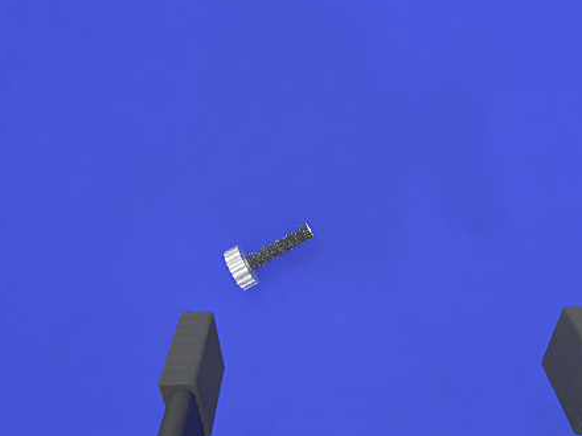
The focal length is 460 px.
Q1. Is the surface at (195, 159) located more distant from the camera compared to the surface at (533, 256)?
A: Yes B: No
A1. A

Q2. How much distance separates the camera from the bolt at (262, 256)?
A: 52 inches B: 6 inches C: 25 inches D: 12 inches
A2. B

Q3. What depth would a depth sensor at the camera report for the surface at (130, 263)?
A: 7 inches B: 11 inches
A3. A

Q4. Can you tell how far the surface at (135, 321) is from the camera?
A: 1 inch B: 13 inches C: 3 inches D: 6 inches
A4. D

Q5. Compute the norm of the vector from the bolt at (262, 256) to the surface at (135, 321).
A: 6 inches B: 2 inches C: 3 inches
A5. B

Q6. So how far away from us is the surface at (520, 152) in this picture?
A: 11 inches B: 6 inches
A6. B

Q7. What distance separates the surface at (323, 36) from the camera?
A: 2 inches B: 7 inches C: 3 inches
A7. B

